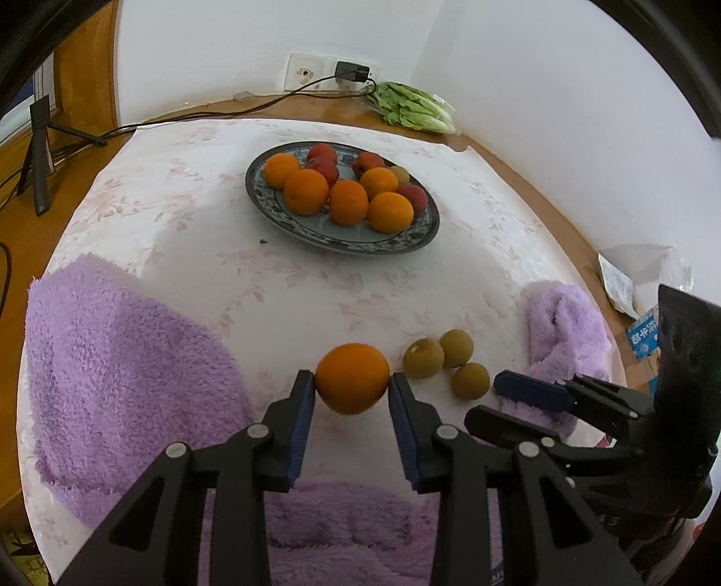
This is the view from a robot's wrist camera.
(1) Report the depth value at the wall socket located at <320, 74>.
a) 1.223 m
b) 0.727 m
c) 2.059 m
d) 0.432 m
Solution: d) 0.432 m
(2) Is the spot at <138, 298> more than 0.078 m from where the picture was taken?
a) Yes
b) No
Solution: a) Yes
(3) am i right that the spot at <577, 219> is further from camera than the spot at <497, 243>
a) No
b) Yes
Solution: b) Yes
(4) depth of the spot at <373, 433> relative to the spot at <120, 336>, how much more
a) 0.035 m
b) 0.018 m
Solution: a) 0.035 m
(5) Could you estimate how far the spot at <121, 232> is from the camera?
a) 0.158 m
b) 0.312 m
c) 0.112 m
d) 0.222 m
Solution: a) 0.158 m
(6) Say the depth of the spot at <122, 283>.
a) 0.069 m
b) 0.138 m
Solution: b) 0.138 m
(7) For the log: distance between the spot at <497, 243> and the wall socket located at <320, 74>?
a) 0.759 m
b) 0.510 m
c) 1.684 m
d) 1.131 m
Solution: b) 0.510 m
(8) The spot at <373, 433> to the spot at <120, 336>, how far?
a) 0.142 m
b) 0.305 m
Solution: a) 0.142 m
